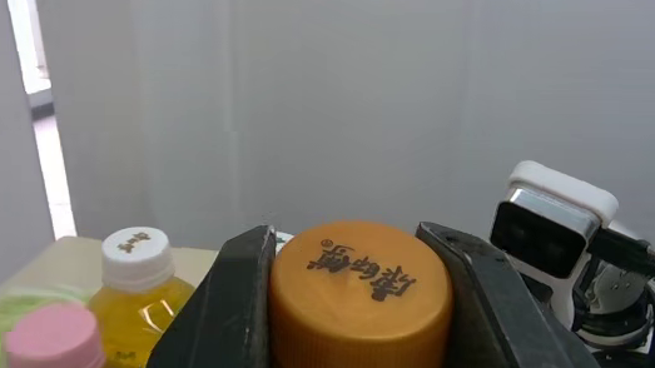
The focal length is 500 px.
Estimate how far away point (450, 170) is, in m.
0.86
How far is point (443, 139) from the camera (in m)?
0.84
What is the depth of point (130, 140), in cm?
91.3
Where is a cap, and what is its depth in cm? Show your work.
Position in the image: (360, 298)
Edges: (272, 329), (448, 329)
Span in pixels = 448 - 272 = 176 px
Physical span ≈ 2.7 cm
Distance = focal length · physical span / span in pixels = 500 · 2.7 / 176 = 7.7 cm
